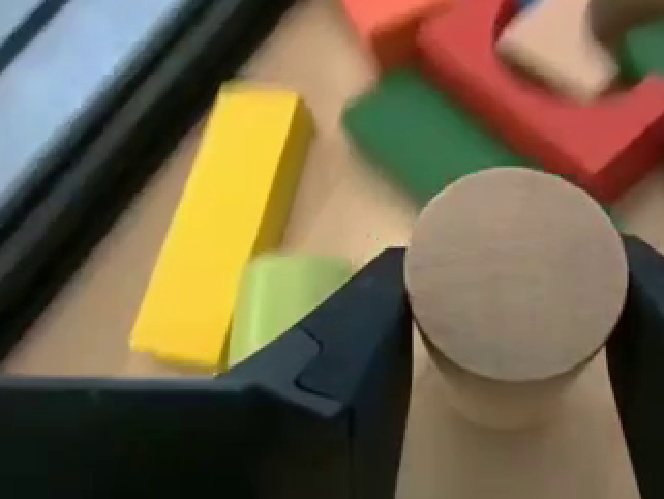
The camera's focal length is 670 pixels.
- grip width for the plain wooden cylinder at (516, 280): 0.028 meters.
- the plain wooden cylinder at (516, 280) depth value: 0.085 meters.
